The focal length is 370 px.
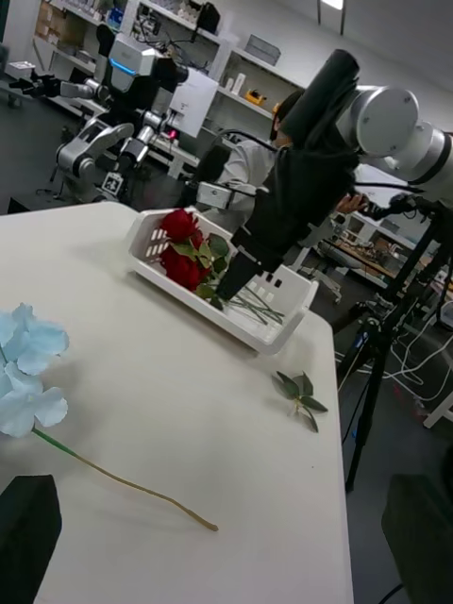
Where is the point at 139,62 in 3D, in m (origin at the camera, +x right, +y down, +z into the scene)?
(-0.443, -1.248, 1.907)

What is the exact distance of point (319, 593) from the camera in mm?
357

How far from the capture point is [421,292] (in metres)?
1.082

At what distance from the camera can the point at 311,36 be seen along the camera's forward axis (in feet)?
16.738

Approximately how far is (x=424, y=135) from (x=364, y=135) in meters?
0.101

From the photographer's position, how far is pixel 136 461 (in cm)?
38.7

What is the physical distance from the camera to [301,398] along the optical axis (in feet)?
2.090

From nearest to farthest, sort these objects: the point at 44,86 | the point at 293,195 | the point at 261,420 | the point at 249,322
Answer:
the point at 293,195, the point at 261,420, the point at 249,322, the point at 44,86

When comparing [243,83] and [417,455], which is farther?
[243,83]

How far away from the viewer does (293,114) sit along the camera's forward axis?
15.42 inches

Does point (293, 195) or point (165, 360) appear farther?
point (165, 360)

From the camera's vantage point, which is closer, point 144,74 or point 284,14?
point 144,74

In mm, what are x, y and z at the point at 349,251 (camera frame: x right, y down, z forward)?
(990, -401, 2923)

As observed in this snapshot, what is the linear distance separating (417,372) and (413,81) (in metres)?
4.075

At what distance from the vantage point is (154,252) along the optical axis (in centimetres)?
81.4

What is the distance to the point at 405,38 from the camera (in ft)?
15.140

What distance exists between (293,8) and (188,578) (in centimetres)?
647.6

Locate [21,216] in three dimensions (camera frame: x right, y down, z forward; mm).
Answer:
(-406, -171, 734)

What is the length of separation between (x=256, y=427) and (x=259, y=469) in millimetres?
74

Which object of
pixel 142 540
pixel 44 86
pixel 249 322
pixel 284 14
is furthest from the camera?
pixel 284 14

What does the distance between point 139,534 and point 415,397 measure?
2986 millimetres

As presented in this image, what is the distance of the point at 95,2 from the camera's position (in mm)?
5450

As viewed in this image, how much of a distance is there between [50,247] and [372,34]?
578.9 centimetres
